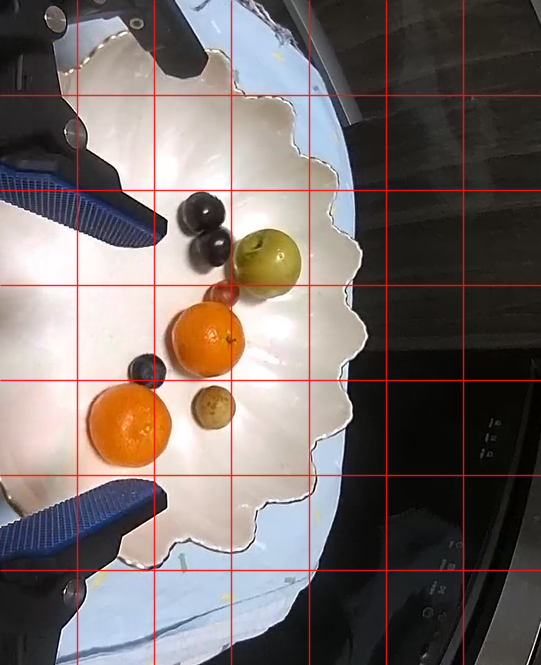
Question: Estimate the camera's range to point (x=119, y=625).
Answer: 8.2 inches

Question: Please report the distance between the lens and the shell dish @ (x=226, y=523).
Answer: 8.6 inches

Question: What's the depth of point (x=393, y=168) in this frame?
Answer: 23.9 inches

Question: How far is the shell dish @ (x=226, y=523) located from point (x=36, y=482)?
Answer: 4.3 inches

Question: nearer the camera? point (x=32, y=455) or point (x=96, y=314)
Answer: point (x=32, y=455)

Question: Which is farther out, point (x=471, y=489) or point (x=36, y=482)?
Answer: point (x=471, y=489)

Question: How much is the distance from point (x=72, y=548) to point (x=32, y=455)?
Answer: 4.6 inches

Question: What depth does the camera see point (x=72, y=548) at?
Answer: 2.8 inches

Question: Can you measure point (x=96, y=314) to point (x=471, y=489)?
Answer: 17.1 inches

